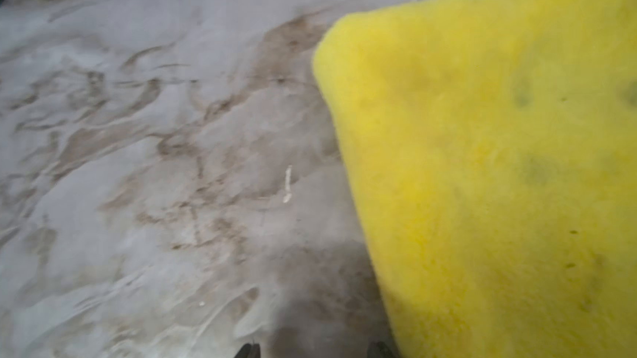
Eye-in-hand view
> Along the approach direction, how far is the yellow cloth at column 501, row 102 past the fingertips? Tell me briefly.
5.5 cm ahead.
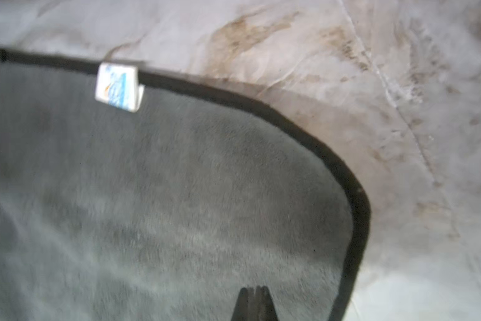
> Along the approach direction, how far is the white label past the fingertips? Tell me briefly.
8.9 cm ahead.
